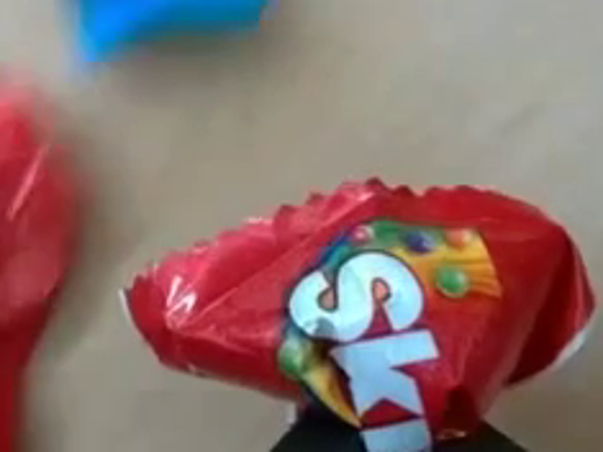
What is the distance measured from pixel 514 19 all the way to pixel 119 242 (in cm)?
7.3

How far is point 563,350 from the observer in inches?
3.84

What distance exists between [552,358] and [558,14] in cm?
5.9

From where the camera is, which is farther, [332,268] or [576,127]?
[576,127]

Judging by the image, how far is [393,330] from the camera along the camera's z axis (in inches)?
3.54

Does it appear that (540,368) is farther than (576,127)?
No

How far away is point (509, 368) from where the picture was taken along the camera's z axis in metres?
0.093

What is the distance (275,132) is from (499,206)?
0.049m

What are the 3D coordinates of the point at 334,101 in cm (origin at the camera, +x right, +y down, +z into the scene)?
(0.5, -2.0, 13.5)

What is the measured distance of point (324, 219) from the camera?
0.315 ft

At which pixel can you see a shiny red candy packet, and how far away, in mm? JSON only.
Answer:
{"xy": [363, 304], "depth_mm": 91}

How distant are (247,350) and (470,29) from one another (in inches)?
2.70

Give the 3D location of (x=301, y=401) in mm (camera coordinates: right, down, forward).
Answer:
(0, 20, 94)

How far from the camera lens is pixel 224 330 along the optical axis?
0.300 ft

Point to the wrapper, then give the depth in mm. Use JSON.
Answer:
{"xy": [383, 419], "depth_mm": 87}

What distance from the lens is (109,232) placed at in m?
0.140

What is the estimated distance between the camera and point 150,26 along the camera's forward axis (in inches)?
5.26

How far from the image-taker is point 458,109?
0.132 m
